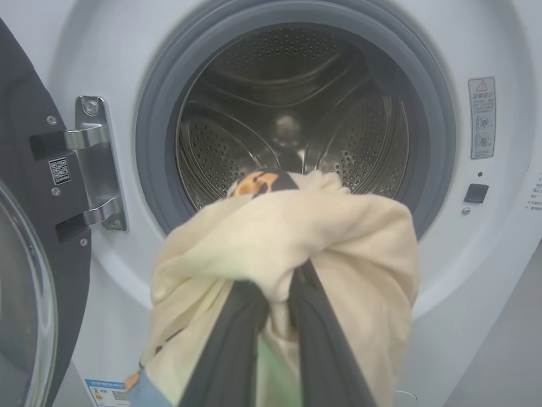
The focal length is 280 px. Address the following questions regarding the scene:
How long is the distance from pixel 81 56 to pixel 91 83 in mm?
23

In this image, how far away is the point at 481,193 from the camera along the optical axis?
0.298m

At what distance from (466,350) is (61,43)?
23.87 inches

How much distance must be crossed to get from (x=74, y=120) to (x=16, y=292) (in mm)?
163

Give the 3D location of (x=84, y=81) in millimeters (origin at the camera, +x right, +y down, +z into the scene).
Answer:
(-174, -115, 265)

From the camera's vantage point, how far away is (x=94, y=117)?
275 mm

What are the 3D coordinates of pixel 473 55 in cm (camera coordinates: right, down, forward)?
(18.9, -13.9, 24.6)

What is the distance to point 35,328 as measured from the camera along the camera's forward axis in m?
0.227

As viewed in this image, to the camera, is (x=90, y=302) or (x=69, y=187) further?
(x=90, y=302)

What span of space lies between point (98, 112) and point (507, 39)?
387 millimetres

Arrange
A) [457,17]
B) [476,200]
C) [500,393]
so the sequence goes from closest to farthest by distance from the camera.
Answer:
[457,17] → [476,200] → [500,393]

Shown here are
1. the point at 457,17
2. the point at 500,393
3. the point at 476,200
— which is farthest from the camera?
the point at 500,393

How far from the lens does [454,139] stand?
277 mm

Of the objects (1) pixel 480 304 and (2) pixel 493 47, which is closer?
(2) pixel 493 47

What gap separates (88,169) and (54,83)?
0.080 metres

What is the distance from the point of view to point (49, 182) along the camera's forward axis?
23.2 cm

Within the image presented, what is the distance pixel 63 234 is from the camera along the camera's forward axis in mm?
256

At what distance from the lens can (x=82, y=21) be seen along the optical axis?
0.784 ft

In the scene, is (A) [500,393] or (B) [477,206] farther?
(A) [500,393]

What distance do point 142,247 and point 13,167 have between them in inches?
6.33

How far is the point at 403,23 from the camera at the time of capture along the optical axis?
0.787ft

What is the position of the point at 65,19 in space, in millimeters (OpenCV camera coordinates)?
(-170, -152, 232)

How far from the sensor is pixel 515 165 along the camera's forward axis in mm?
275
